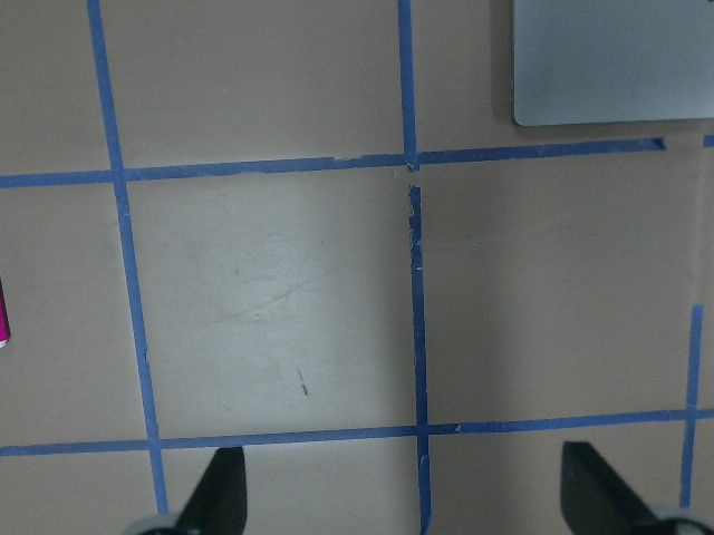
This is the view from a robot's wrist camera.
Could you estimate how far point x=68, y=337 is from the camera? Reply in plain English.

I'd estimate 44.9 cm.

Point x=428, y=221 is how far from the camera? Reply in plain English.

Approximately 43.2 cm.

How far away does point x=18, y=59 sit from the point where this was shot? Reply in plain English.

Somewhere near 40.5 cm.

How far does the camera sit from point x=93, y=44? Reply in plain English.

40.4 cm.

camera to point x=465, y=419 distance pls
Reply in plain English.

Its depth is about 46.6 cm.

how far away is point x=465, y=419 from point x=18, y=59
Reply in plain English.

Roughly 47.6 cm.

